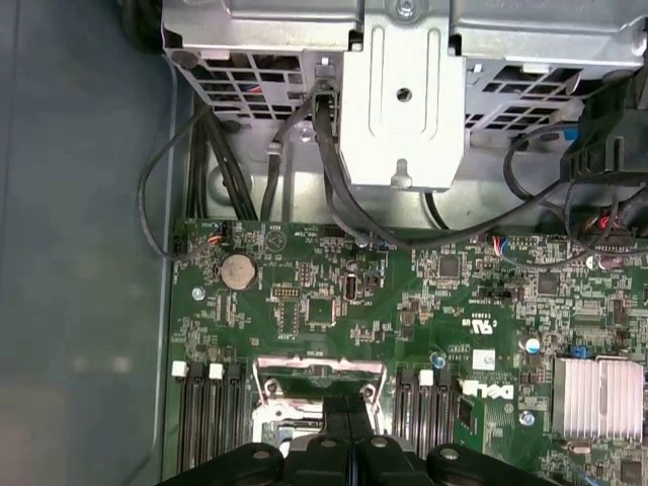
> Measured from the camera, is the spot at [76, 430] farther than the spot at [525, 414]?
no
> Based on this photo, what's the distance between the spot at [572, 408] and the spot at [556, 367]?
Just about 0.9 inches.
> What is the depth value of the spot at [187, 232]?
Somewhere near 9.3 inches.
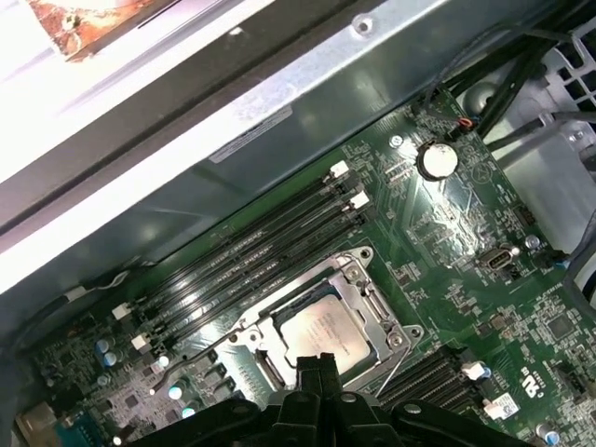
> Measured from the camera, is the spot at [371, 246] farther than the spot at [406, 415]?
yes
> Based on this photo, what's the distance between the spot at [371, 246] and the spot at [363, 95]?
Just about 3.9 inches.
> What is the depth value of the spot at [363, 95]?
Somewhere near 5.9 inches.
